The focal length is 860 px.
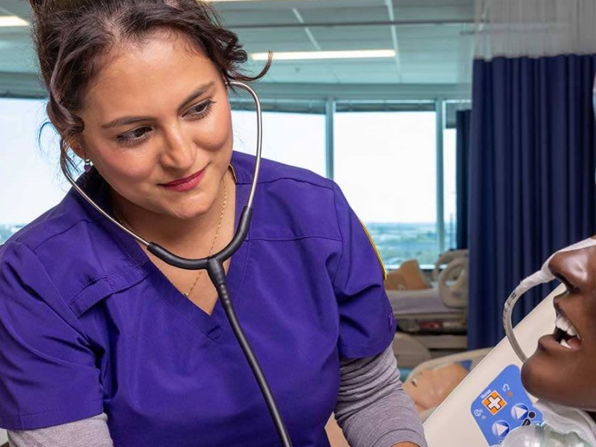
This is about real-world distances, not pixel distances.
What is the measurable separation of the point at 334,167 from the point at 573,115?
5.06 metres

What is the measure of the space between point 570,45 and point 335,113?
5.15m

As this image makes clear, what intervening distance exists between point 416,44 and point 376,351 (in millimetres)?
6591

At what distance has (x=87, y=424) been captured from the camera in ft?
3.11

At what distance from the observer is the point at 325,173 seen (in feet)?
30.9

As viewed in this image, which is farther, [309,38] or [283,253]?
[309,38]

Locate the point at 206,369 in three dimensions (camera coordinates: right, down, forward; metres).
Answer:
(-0.11, 0.17, 1.01)

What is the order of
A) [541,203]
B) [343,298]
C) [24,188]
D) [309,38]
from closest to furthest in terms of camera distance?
[343,298] < [541,203] < [309,38] < [24,188]

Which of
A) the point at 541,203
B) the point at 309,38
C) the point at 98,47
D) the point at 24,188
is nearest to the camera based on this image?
the point at 98,47

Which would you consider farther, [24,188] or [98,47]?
[24,188]

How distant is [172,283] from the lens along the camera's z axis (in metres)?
1.06

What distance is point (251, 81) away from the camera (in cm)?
108

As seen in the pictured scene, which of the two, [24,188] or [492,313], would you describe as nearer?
[492,313]

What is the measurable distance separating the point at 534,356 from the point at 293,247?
468 mm

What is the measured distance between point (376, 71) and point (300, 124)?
126 cm

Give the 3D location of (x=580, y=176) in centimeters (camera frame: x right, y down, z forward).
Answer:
(149, -25, 453)

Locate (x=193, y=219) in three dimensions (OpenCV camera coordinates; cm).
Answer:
(-13, 0, 109)

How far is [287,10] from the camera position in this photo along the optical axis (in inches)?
246

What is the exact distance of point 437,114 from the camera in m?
9.43

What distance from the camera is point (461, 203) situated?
7.30 m

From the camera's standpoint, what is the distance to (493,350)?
4.31 ft

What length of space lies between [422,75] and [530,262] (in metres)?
4.64

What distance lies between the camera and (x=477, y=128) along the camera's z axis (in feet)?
15.4
